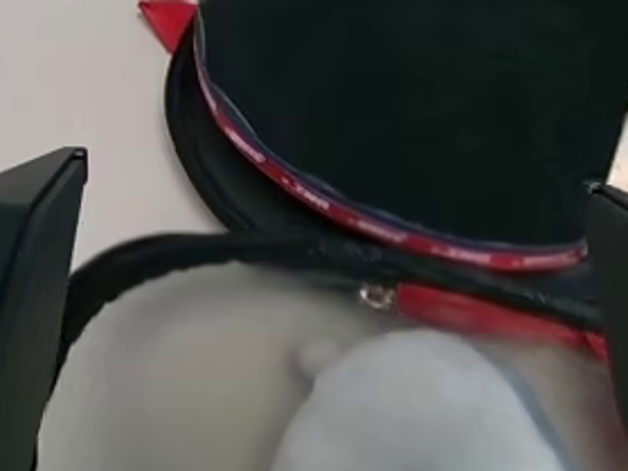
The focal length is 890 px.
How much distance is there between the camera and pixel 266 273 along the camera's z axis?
0.265m

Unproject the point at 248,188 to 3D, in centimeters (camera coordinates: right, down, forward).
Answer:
(-2.0, -1.4, 26.8)

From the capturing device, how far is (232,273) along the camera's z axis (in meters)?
0.266

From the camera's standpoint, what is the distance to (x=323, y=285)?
263 millimetres

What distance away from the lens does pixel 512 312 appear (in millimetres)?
247

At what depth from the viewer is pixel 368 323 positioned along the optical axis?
25.8 cm

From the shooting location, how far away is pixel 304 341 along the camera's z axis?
25.7 cm

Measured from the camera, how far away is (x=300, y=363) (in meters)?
0.253

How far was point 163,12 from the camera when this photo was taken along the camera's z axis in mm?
304

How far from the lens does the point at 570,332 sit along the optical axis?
244mm
